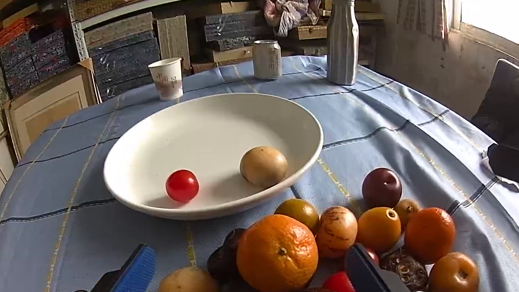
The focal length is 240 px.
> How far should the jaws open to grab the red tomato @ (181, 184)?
3.0 cm wide.
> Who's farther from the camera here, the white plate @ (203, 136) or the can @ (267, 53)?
It's the can.
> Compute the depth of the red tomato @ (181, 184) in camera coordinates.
It's 21.4 cm away.
